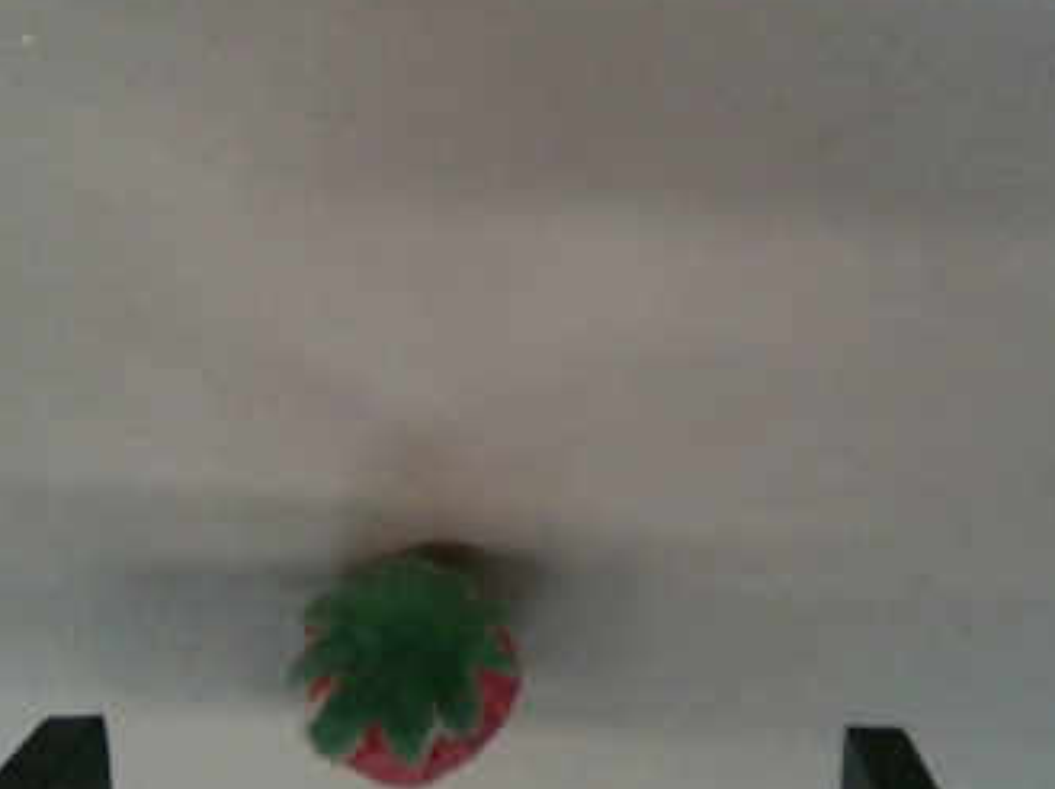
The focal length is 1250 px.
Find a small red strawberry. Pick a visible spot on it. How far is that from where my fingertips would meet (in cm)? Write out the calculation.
Where the fingertips would meet: at (487, 748), depth ≈ 16.4 cm
Small red strawberry: at (408, 668), depth ≈ 16.7 cm
Forward = object depth − fingertip depth = 16.7 − 16.4 = 0.3 cm
Right of the fingertips ≈ -1.1 cm
Down from the fingertips ≈ -1.0 cm
Straight-line distance = √(forward² + right² + down²) = √(0.3² + (-1.1)² + (-1.0)²) = 1.5 cm
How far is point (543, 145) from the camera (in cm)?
16.1
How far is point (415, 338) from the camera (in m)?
0.17
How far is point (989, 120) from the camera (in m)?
0.16
